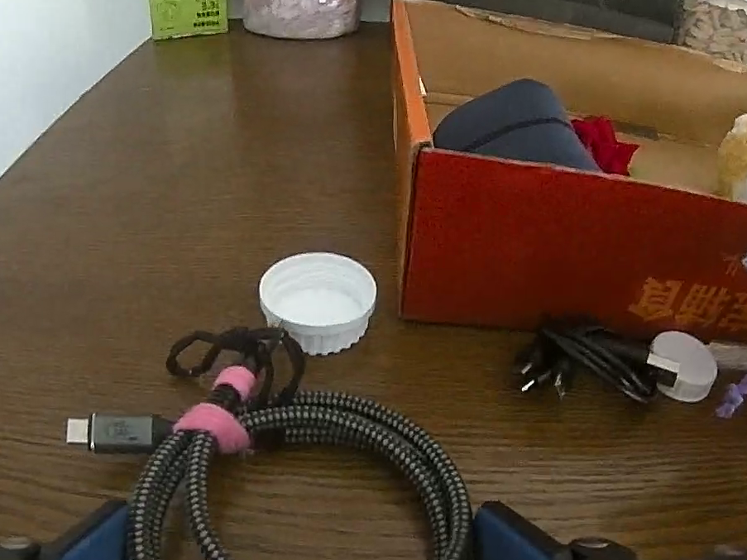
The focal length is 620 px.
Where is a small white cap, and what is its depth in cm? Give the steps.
Pixel: (314, 295)
Edges: (260, 303), (375, 303)
Size in the image = 375 - 260 = 115 px
Physical size: about 4.0 cm
Depth = focal length * physical size / size in the image = 620 * 4.0 / 115 = 21.6 cm
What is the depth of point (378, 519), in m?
0.17
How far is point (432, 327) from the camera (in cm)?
22.7
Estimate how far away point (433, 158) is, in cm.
17.6
